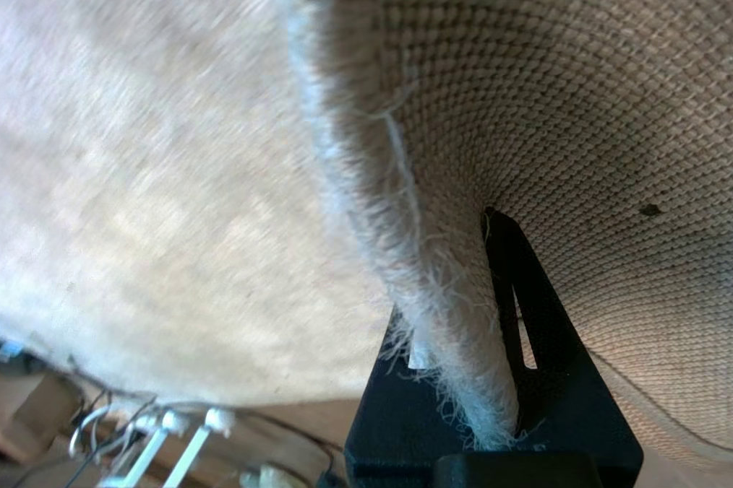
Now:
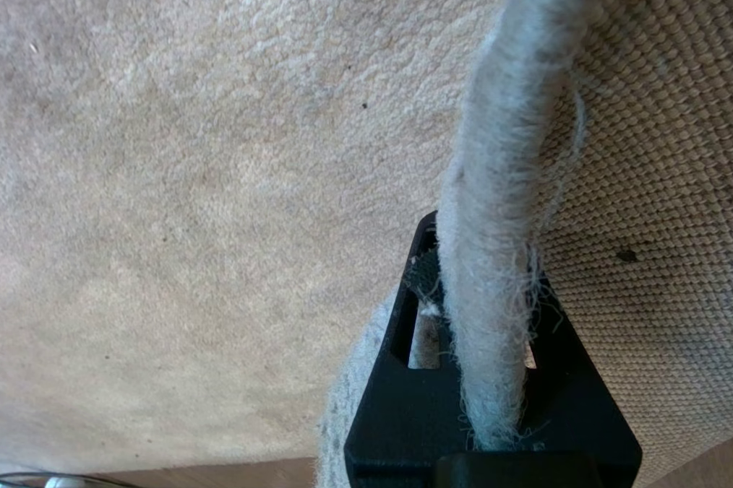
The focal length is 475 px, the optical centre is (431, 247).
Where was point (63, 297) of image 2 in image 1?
[213, 237]
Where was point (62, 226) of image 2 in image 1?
[210, 166]
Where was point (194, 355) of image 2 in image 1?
[324, 289]
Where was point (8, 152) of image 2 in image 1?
[165, 98]
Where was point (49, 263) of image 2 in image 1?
[201, 204]
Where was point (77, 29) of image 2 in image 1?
out of view
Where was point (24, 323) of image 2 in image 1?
[184, 264]
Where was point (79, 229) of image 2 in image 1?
[223, 168]
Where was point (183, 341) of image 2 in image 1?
[314, 275]
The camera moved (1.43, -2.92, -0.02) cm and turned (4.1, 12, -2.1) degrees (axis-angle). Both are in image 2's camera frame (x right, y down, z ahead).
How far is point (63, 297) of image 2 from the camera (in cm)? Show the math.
Same point in image 1: (213, 237)
Lens distortion: too large to triangulate
Depth ≈ 36.3 cm
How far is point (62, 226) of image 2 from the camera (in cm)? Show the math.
Same point in image 1: (210, 166)
Lens distortion: too large to triangulate
Depth ≈ 30.2 cm
